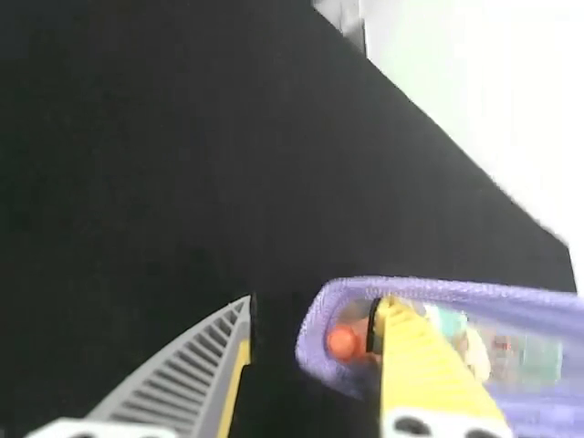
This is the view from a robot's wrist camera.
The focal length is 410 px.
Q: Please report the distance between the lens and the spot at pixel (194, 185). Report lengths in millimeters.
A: 201mm.
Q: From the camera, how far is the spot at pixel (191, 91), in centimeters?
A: 21.8cm.
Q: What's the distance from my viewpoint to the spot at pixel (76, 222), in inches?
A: 6.3in.
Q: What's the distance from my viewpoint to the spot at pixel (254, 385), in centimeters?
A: 18.9cm.
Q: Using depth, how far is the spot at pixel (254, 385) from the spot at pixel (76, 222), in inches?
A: 4.1in.
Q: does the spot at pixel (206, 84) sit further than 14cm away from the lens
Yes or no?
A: Yes.
